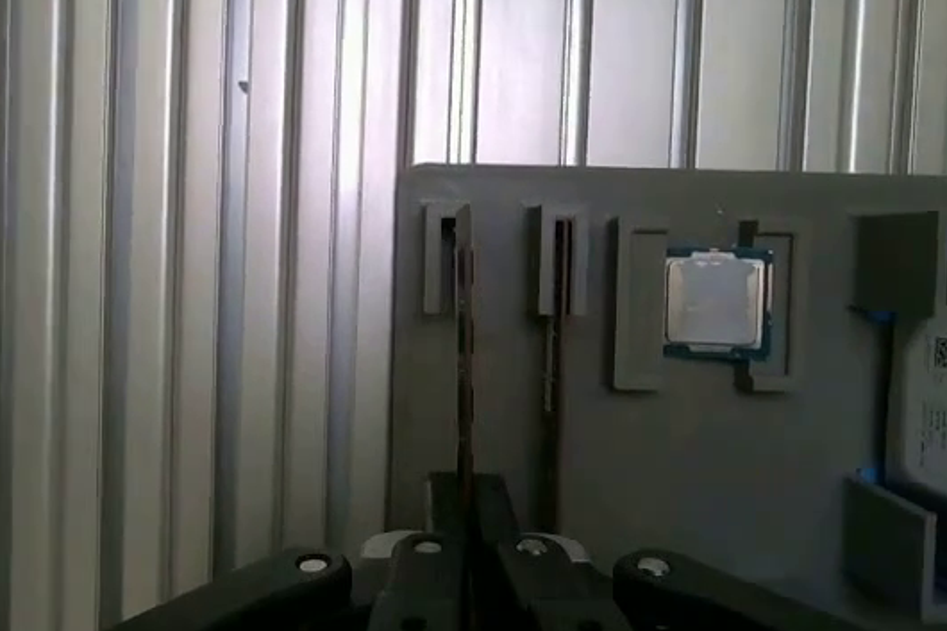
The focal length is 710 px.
the processor chip at [717, 286] grasp width = 33 millimetres
measured depth of the processor chip at [717, 286] = 234 millimetres
